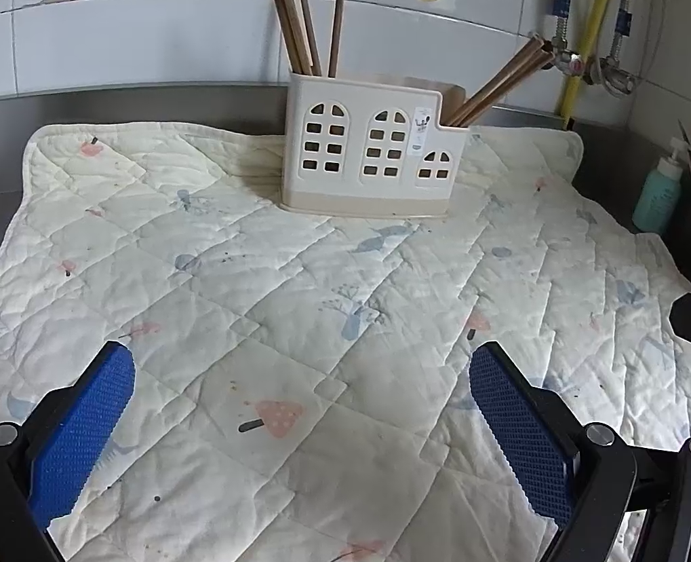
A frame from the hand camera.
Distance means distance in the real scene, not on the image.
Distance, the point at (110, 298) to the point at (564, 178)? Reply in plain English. Somewhere around 66.3 cm.
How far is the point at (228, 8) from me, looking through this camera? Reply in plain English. Looks like 37.6 cm.
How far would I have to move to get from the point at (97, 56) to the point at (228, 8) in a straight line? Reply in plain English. It comes to 16.3 cm.
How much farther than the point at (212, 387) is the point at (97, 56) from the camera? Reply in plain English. The point at (97, 56) is 12.3 cm farther back.
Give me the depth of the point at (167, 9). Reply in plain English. Its depth is about 35.6 cm.
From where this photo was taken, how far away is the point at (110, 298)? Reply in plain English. 28.1 cm or so.
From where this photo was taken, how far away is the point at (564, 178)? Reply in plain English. About 61.6 cm.
